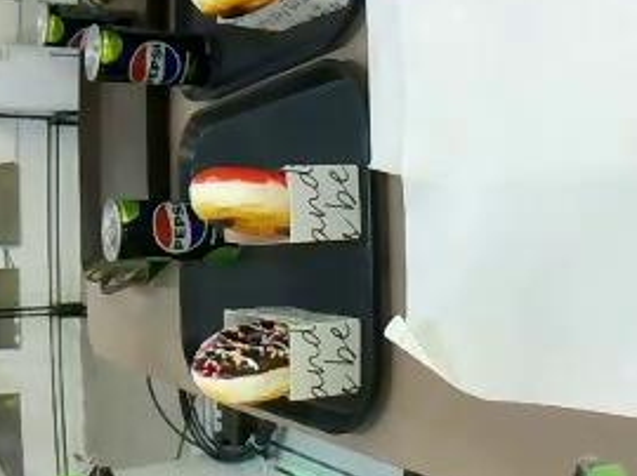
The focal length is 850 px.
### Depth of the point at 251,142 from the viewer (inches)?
28.4 inches

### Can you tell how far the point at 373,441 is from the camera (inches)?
22.5 inches

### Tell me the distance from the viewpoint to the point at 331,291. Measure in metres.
0.615 metres

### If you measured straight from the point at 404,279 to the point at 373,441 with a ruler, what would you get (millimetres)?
119 millimetres

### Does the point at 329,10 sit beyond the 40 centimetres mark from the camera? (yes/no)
yes

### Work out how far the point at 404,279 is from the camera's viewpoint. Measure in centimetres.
53.9 centimetres

